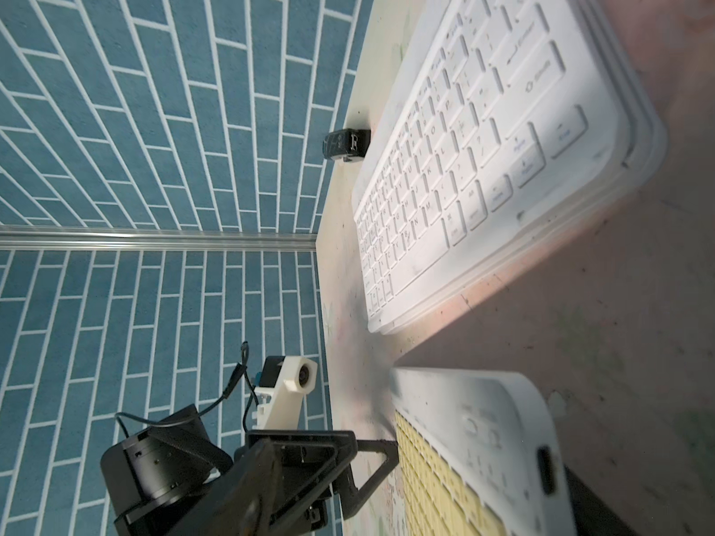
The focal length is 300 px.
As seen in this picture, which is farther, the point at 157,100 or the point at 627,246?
the point at 157,100

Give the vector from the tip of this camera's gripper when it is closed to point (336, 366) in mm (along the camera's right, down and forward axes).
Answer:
(-46, 115, 459)

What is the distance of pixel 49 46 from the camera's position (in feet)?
1.293

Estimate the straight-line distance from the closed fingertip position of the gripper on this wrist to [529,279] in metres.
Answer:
0.095

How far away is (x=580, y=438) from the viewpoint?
111mm

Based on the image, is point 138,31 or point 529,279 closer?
point 529,279

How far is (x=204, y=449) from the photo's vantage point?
25.4cm

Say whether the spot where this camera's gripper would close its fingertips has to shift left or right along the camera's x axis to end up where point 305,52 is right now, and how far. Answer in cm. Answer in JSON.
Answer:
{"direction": "left", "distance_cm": 7.6}

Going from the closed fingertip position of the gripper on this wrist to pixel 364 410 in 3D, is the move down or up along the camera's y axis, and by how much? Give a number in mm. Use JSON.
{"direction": "down", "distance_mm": 122}

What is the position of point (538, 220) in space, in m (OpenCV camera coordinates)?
(0.067, -0.016, 0.105)

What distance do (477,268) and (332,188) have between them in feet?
1.470

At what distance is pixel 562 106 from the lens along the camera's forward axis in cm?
9.6

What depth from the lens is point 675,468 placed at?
0.081 m

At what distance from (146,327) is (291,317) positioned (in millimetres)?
280

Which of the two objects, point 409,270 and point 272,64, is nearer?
point 409,270

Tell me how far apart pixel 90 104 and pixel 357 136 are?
0.381 metres

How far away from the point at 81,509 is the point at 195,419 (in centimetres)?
44.5

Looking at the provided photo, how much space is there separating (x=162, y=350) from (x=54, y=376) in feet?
0.514

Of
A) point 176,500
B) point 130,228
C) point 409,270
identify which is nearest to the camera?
point 409,270

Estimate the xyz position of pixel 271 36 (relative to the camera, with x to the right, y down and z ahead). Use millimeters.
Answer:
(-105, -268, 397)

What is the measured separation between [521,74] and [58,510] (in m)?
0.779

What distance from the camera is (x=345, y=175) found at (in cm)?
46.6

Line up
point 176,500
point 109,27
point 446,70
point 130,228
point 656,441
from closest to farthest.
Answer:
1. point 656,441
2. point 446,70
3. point 176,500
4. point 109,27
5. point 130,228

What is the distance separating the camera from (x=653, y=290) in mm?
88

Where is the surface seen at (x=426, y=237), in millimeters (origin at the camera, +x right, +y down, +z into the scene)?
(43, -17, 180)

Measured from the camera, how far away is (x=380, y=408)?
0.335 metres

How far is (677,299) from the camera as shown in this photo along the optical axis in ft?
0.269
